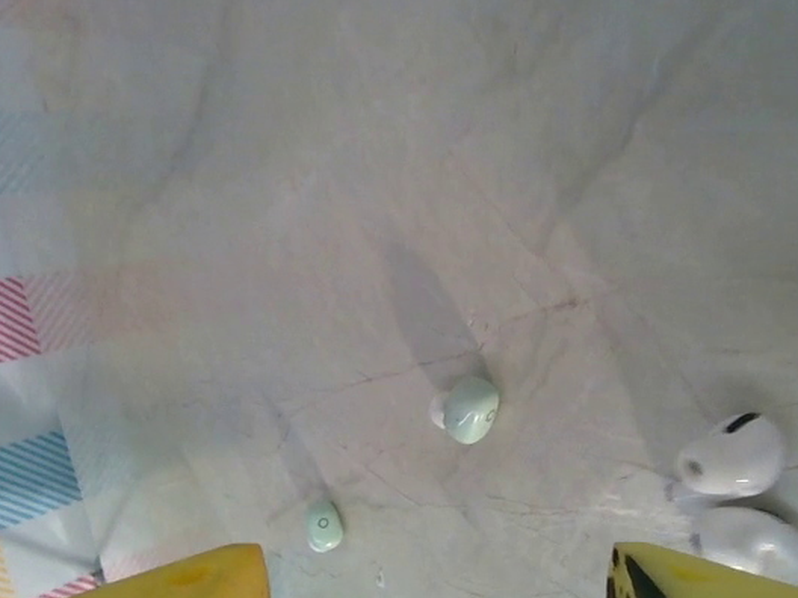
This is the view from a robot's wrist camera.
Quick check: width of the mint earbud @ (467,411)? In m, please.
The mint earbud @ (467,411): about 0.021 meters.

Guess how far the mint earbud @ (467,411) is from the lens. In m, please.
The camera is 0.181 meters from the mint earbud @ (467,411).

